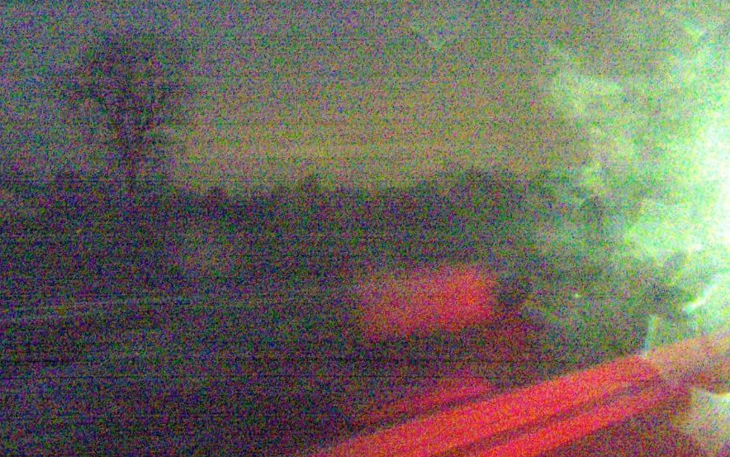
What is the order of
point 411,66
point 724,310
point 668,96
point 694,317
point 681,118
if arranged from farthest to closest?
point 668,96 → point 681,118 → point 724,310 → point 694,317 → point 411,66

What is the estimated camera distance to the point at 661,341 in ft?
30.8

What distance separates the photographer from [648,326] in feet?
31.4

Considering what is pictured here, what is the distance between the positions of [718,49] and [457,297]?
73.6 metres

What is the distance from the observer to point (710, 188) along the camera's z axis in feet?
218

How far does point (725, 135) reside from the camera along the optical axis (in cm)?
6024

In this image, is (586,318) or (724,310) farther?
(724,310)

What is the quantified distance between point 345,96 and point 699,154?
61.8 meters

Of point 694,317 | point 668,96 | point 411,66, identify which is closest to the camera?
point 411,66

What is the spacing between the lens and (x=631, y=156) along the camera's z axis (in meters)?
71.7

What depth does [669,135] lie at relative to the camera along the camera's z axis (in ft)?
202

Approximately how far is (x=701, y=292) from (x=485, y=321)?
3306 mm

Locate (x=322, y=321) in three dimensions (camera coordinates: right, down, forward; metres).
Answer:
(-0.51, 1.02, 9.44)

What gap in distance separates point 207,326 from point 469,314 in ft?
10.2

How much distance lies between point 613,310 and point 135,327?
5.57 meters

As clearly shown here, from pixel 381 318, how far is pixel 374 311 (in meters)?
0.19

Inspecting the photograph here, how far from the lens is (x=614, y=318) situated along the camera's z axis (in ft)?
29.6

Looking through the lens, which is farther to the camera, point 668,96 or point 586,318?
point 668,96

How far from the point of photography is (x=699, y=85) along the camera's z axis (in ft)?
201

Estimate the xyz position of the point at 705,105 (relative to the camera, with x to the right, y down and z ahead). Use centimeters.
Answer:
(2329, -824, 5923)

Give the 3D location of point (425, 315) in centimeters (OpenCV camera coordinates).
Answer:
(70, 99, 997)

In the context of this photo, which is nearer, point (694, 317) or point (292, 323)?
point (292, 323)

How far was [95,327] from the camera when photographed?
8.54 metres
